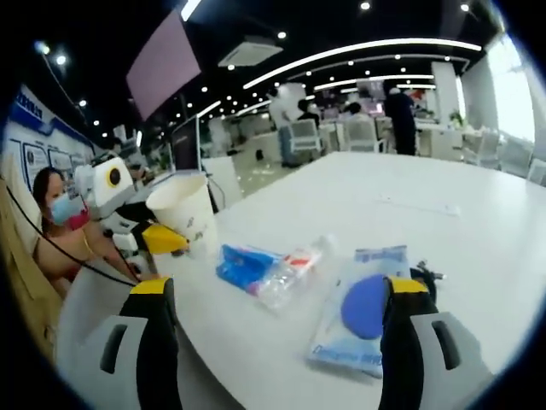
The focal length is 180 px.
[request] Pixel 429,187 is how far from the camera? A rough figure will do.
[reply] 47 centimetres.
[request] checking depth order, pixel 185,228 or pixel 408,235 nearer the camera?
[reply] Pixel 185,228.
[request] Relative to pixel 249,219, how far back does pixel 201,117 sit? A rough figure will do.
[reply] 407 centimetres.
